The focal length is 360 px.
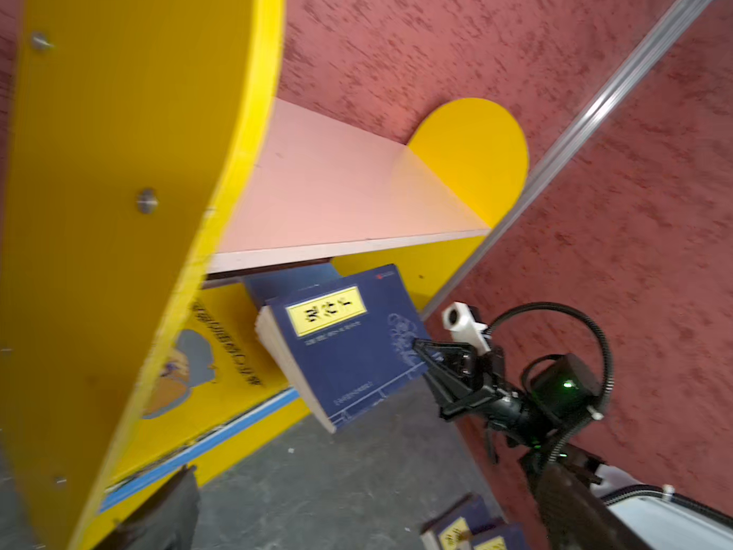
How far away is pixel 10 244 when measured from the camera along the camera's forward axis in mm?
278

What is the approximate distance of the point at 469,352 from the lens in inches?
17.27

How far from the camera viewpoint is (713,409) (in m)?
0.59

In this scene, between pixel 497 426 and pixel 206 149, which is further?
pixel 497 426

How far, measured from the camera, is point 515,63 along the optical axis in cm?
62.6

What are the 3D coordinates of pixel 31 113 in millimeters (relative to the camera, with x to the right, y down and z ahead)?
(-206, -93, 224)

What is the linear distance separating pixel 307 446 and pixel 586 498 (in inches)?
22.77

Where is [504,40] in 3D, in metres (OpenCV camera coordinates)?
(0.224, -0.354, 0.586)

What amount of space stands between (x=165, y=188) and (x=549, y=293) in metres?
0.84

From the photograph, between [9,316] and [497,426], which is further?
[497,426]

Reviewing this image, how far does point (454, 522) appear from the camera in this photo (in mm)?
641

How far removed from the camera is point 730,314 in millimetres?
597

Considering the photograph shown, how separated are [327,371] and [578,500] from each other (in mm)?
274

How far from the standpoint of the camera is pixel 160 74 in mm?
148

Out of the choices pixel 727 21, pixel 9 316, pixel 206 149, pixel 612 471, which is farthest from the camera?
pixel 727 21

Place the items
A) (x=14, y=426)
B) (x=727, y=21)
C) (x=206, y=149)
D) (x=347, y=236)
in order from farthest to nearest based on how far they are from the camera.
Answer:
(x=727, y=21)
(x=14, y=426)
(x=347, y=236)
(x=206, y=149)

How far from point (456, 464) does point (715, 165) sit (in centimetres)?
72.4

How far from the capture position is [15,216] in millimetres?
263

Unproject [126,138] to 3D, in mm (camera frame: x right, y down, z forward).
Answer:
(-111, -59, 168)

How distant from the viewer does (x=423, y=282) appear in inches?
25.41

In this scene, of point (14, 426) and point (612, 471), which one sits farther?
point (612, 471)

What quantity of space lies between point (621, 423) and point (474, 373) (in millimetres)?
474

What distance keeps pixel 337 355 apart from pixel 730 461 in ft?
2.25
